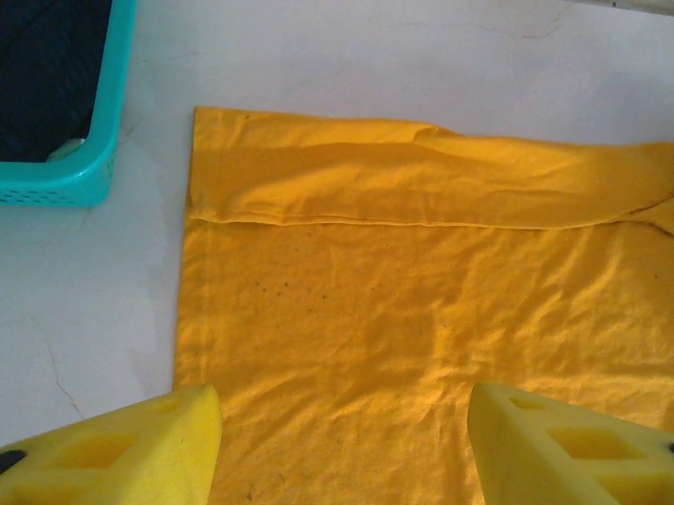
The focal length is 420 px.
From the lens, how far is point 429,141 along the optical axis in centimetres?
37.5

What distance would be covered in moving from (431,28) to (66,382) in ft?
1.495

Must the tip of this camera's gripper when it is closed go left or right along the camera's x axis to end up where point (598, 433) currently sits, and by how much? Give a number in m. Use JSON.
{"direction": "right", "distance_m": 0.043}

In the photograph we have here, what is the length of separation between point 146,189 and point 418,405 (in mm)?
260

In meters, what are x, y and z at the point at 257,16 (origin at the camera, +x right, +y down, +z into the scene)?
(-0.078, -0.229, 0.399)

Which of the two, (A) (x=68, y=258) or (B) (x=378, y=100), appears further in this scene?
(B) (x=378, y=100)

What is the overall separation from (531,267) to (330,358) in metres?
0.191

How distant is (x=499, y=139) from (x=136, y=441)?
1.293ft

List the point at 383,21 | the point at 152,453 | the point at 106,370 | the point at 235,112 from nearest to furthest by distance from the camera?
the point at 152,453 < the point at 106,370 < the point at 235,112 < the point at 383,21

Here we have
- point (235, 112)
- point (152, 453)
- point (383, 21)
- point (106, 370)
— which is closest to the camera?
point (152, 453)

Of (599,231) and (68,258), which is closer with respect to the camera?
(68,258)

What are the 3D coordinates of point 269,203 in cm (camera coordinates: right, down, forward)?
(-5.3, -3.8, 32.3)

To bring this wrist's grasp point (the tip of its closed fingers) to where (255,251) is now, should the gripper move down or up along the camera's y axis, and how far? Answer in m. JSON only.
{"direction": "up", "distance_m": 0.035}

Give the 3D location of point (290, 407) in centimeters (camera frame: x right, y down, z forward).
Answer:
(-3.2, 10.6, 28.1)

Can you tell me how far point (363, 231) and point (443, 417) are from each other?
0.496 ft

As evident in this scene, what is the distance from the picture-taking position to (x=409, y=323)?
1.035 ft

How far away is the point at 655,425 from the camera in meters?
0.326

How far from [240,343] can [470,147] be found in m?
0.264

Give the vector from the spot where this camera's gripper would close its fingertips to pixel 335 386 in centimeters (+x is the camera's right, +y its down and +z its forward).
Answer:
(-0.3, 6.0, 19.7)

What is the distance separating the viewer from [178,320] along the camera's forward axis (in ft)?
0.946

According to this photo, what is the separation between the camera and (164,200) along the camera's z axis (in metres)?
0.318

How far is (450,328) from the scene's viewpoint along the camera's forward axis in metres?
0.320

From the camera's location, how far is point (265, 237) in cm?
31.8

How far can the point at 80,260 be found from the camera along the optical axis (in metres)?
0.291

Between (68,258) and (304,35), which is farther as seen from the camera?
(304,35)

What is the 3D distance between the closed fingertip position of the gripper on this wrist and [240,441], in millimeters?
207

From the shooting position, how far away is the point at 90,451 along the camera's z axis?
0.233 feet
